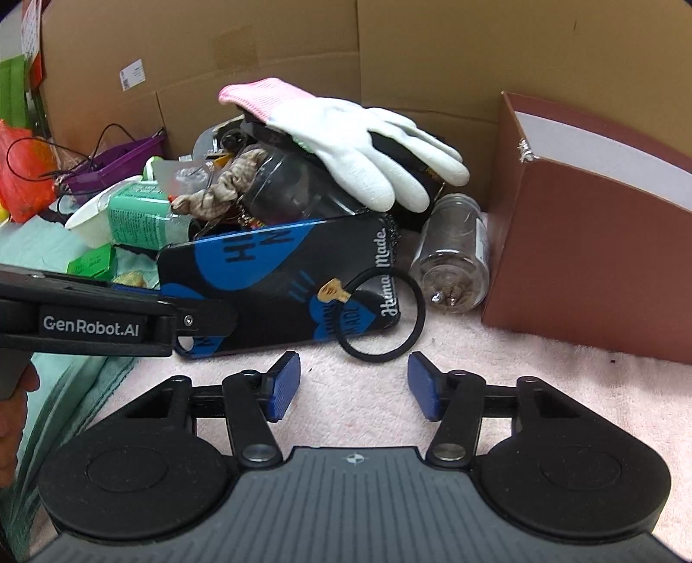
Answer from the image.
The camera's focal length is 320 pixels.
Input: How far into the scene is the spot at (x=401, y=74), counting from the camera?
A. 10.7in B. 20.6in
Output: A. 10.7in
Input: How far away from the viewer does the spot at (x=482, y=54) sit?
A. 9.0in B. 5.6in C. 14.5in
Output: A. 9.0in
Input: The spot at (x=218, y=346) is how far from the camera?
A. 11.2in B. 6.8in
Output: B. 6.8in
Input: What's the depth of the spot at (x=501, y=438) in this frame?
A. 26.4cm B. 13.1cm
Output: B. 13.1cm
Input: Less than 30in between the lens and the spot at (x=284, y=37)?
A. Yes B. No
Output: A. Yes
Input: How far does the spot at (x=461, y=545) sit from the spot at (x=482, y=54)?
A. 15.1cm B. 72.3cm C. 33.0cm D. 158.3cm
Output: C. 33.0cm
